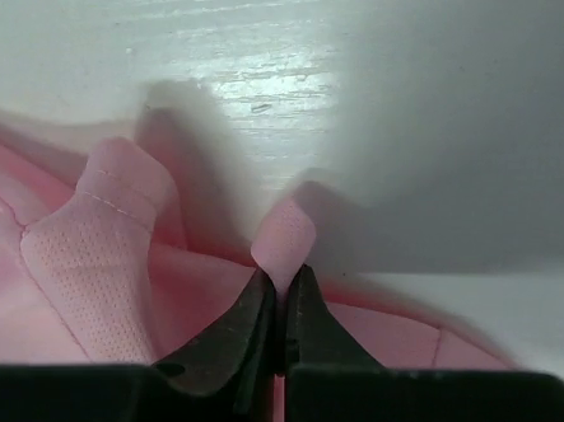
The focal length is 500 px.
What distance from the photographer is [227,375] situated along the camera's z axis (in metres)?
0.070

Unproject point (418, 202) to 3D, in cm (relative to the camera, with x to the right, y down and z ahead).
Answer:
(3.4, -0.2, 12.2)

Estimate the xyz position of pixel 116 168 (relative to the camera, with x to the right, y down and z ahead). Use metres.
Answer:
(-0.041, -0.011, 0.127)

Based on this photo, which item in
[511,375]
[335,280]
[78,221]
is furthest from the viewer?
[335,280]

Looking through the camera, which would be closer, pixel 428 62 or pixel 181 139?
pixel 428 62

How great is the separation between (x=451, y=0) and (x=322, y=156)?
4.6 centimetres

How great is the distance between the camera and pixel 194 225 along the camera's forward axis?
154mm

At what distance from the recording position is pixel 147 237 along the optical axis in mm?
133

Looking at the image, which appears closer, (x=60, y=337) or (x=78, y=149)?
(x=78, y=149)

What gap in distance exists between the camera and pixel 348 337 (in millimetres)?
89

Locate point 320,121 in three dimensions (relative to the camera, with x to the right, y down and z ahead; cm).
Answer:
(0.9, -2.1, 11.8)

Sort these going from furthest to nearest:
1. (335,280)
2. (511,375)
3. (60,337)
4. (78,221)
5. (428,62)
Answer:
(60,337)
(335,280)
(78,221)
(428,62)
(511,375)

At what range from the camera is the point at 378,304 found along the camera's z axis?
15.0 cm

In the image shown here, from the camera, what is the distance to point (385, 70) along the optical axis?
0.105 m

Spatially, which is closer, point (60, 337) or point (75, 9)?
point (75, 9)

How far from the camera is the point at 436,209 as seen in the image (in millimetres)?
122

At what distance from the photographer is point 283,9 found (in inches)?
4.12

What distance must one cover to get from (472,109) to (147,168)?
0.080 m

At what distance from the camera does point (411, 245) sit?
0.131 metres

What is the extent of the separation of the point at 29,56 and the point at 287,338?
10.3 cm

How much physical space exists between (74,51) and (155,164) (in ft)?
0.113

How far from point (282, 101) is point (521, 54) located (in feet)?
0.171
